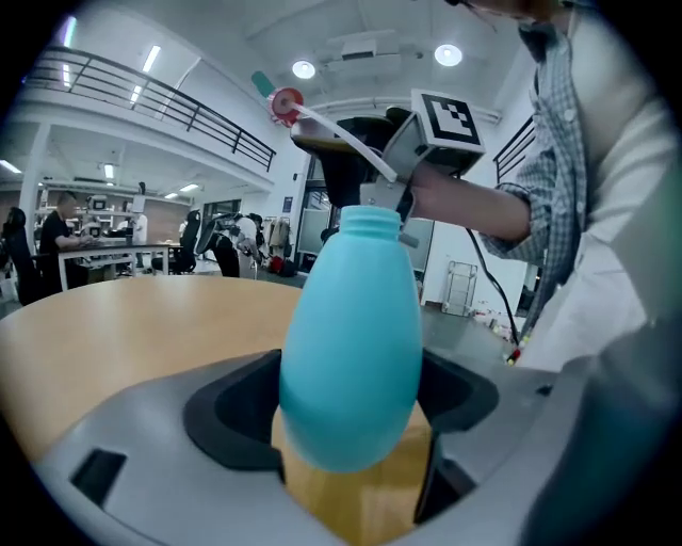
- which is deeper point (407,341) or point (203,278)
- Point (203,278) is further away.
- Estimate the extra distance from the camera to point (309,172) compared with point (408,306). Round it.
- That's about 365 centimeters.
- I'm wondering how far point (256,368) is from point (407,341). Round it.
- Somewhere around 7 centimeters.
